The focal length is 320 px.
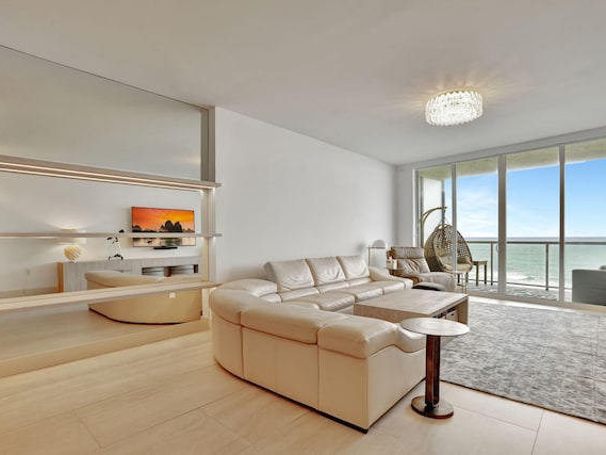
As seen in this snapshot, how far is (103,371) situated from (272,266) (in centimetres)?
197

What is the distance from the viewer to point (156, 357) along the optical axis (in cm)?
313

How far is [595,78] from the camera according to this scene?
10.2 feet

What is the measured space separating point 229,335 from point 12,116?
305 cm

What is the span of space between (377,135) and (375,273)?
2227mm

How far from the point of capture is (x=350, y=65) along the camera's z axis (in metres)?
2.94

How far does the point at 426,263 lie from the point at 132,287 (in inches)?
194

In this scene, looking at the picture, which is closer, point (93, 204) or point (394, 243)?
point (93, 204)

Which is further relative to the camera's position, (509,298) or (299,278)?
(509,298)

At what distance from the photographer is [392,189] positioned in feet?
23.5

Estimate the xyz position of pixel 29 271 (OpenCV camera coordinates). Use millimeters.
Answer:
(-2617, 419, 3224)

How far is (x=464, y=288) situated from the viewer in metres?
6.03

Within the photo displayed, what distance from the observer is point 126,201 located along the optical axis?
5.69 metres

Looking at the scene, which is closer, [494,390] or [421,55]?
[494,390]

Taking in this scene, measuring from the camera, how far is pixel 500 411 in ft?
6.71

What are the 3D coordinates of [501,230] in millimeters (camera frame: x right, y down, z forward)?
(3612, 59, 5718)

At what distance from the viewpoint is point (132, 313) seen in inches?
164

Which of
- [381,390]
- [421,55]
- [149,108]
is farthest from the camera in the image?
[149,108]

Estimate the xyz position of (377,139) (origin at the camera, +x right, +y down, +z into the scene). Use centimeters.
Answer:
(124, -146, 527)

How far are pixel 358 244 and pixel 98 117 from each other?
4461mm

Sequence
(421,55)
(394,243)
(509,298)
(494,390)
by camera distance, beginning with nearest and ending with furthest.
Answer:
(494,390) → (421,55) → (509,298) → (394,243)

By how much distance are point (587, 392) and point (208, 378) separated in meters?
2.83

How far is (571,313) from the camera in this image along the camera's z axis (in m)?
4.46
